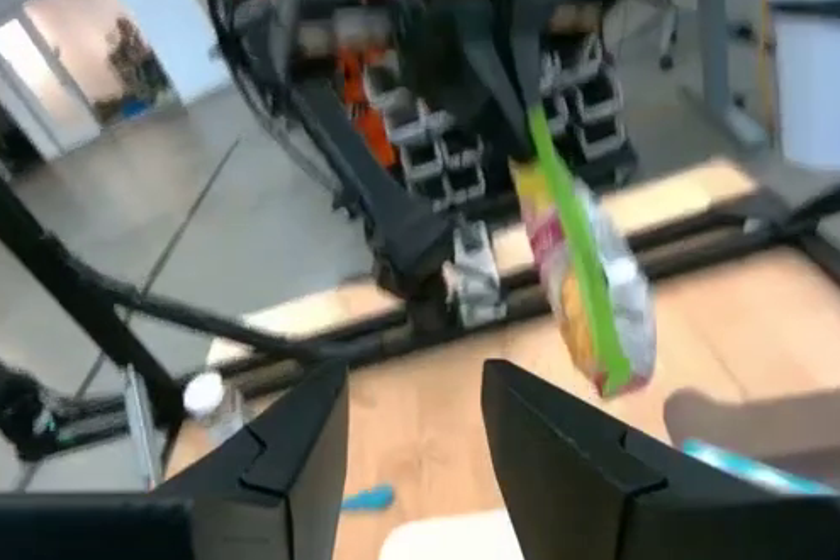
What's the sideways correction so the jaws line up with the food packet? Reply in plain English.
My estimate is 8.2 cm right.
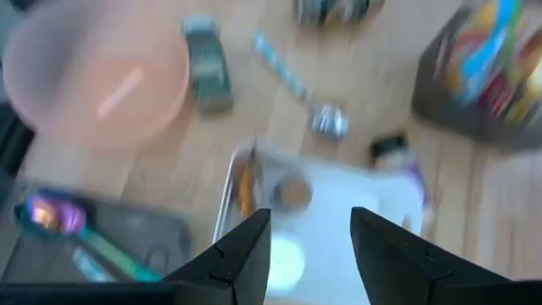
What's the sideways correction so the jaws line up with the iridescent spoon seen at <328, 120>? Reply in plain English.
My estimate is 4.7 cm right.
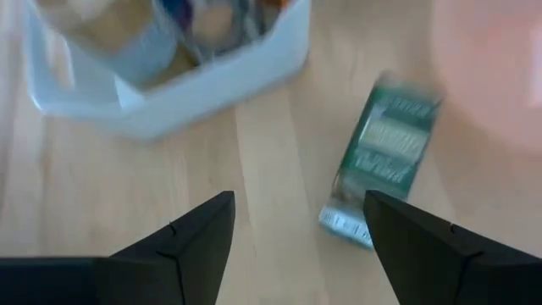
What's the sideways correction so the jaws line up with the white bin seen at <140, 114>? Reply in plain English.
My estimate is 10.6 cm left.
